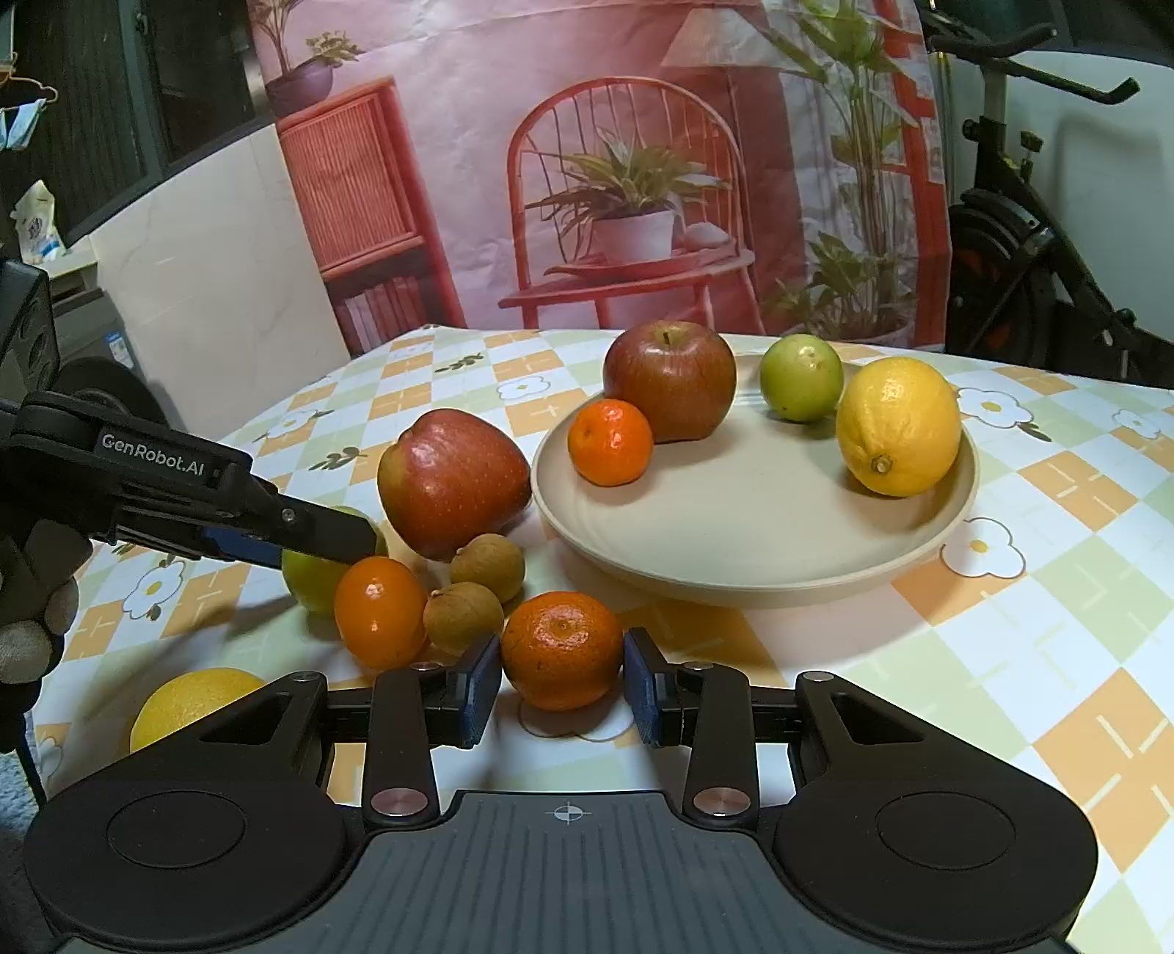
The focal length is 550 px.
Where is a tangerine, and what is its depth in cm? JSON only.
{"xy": [560, 641], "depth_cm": 13.1}
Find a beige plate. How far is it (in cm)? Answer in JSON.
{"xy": [752, 514], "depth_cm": 21.6}
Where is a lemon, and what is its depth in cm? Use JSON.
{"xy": [899, 422], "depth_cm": 17.4}
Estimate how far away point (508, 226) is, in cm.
79.6
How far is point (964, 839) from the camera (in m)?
0.04
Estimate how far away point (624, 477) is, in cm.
24.3
